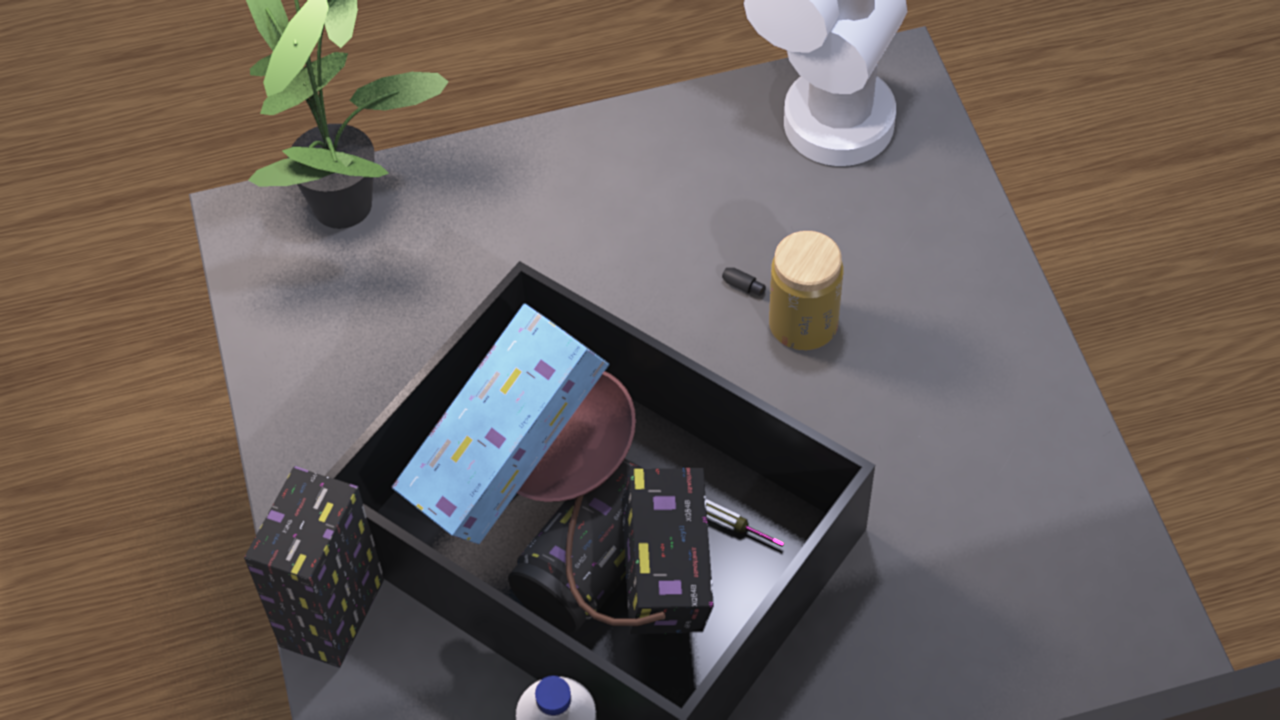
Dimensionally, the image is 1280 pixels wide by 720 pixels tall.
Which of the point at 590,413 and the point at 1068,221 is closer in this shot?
the point at 590,413

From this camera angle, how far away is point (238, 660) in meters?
2.568

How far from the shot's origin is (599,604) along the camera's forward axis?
1840 mm

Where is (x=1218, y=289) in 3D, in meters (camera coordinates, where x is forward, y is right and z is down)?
(2.841, 0.803, -0.098)

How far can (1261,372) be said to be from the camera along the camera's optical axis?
2764 mm

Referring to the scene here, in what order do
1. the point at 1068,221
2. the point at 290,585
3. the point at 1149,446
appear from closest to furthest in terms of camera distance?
the point at 290,585 < the point at 1149,446 < the point at 1068,221

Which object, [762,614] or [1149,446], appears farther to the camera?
[1149,446]

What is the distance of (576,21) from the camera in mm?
3147

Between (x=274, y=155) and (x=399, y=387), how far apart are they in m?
1.082

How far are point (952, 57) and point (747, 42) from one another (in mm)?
310

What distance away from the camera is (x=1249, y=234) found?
2892mm

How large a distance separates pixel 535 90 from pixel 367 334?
1.082m

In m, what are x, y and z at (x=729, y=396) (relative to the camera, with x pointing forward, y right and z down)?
(1.885, 0.082, 0.034)

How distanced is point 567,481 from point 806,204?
1.498ft

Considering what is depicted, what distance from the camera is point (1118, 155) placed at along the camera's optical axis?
2.976 m

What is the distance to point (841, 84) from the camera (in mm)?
2068

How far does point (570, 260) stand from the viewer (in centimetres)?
211.1
